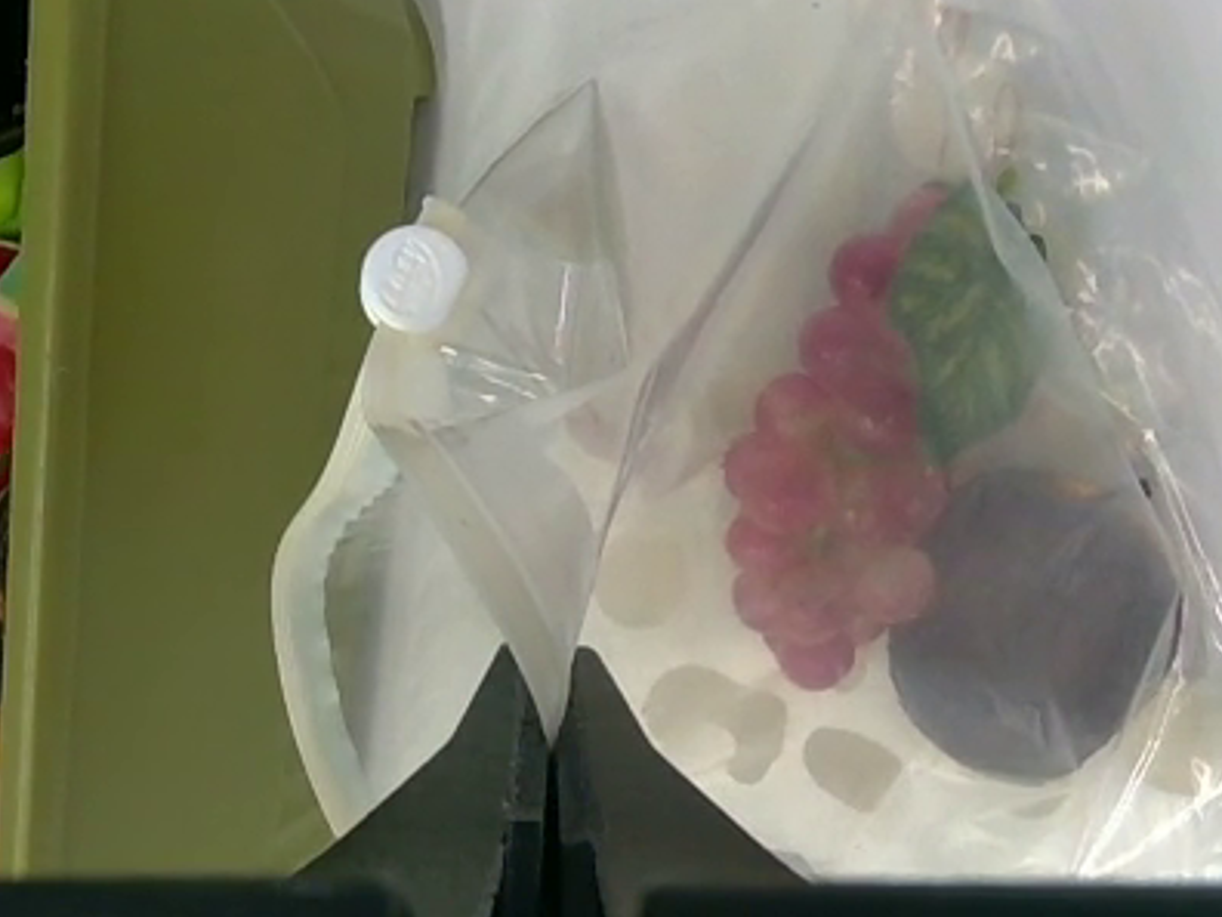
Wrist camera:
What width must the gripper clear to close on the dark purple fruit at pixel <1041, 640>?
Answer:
It's about 5.5 cm across.
